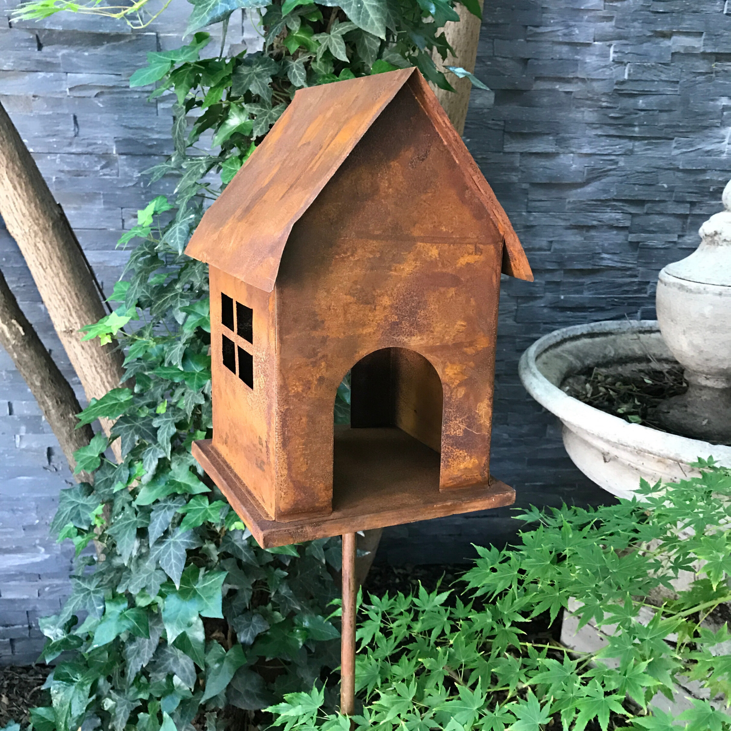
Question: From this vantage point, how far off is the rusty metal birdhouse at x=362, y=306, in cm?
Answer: 58.4

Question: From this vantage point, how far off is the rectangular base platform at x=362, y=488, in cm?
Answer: 63.2

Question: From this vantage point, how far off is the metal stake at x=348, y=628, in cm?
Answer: 67.4

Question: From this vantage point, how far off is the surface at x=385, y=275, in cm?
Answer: 58.5

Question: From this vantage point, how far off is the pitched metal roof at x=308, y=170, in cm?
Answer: 56.9

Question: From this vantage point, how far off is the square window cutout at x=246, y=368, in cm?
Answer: 66.4

